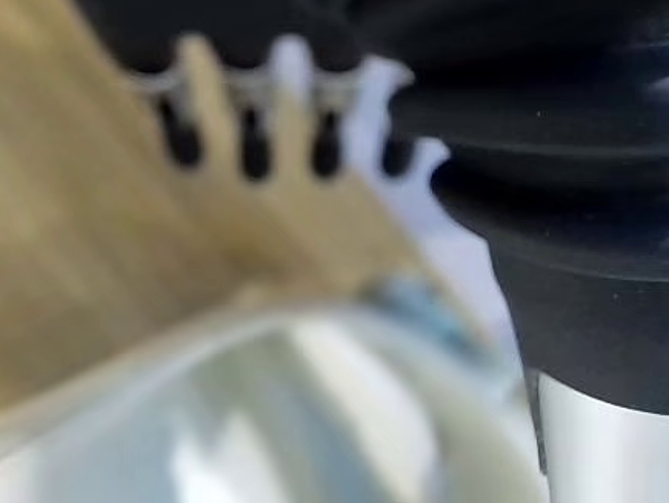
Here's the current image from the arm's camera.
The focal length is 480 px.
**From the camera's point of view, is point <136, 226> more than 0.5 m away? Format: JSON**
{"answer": false}

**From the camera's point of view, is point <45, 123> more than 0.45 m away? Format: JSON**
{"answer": false}

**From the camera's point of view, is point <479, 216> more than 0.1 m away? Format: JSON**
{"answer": false}

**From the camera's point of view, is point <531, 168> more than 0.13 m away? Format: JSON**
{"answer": false}

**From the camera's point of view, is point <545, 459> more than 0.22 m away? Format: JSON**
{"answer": false}

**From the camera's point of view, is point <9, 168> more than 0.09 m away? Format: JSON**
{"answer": true}

